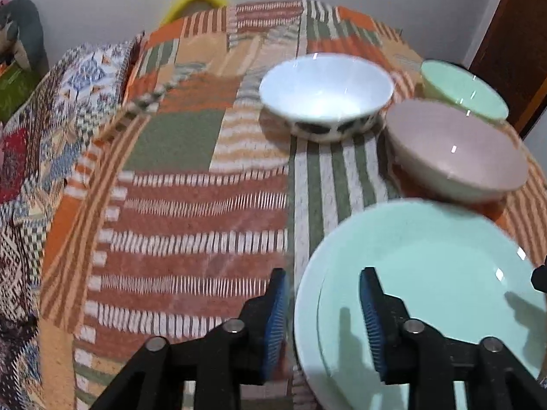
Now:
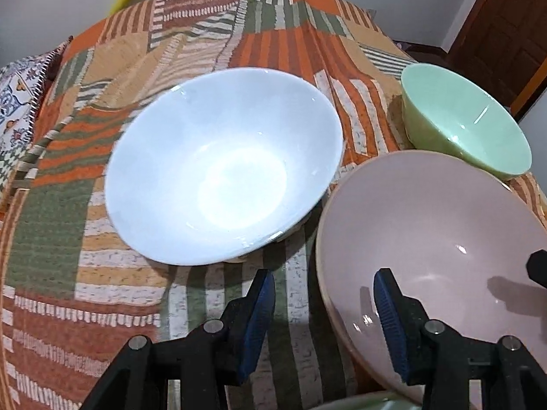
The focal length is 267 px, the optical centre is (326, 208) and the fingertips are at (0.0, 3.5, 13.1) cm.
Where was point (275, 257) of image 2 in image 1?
[358, 140]
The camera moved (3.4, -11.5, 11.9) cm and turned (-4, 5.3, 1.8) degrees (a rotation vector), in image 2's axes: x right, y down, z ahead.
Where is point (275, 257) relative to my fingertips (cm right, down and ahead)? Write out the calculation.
Same point in image 1: (358, 140)
Lens distortion: small
Corrected for the turn = (358, 140) rotated by (4, -5.3, -1.8) degrees = (331, 120)
Parallax in y = 120 - 257 = -137 px
Pixels from centre = 120 - 208 = -88 px
Depth = (focal length * move down - pixels from centre * move ahead) / parallax = (267 * (-11.5) - (-88) * 11.9) / (-137) = (-3070.5 - (-1047.2)) / (-137) = -2023.3 / (-137) = 14.8 cm
Right of the camera = (x - centre x) * depth / focal length = (275 - 326) * 14.8 / 267 = -2.8 cm
Down from the camera = (y - centre y) * depth / focal length = (257 - 208) * 14.8 / 267 = 2.7 cm
From the fingertips = (right, down, depth) - fingertips = (-2.8, 2.7, 14.8) - (0.0, 3.5, 13.1) = (-2.8, -0.8, 1.7) cm
Between the fingers? no
